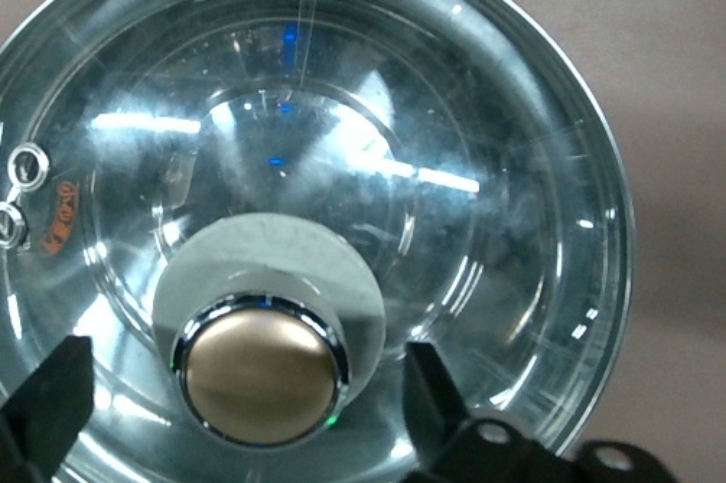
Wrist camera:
Of the copper knob at pixel <260, 371> and the lid at pixel <296, 129>, the one with less distance to the fingertips is the copper knob.
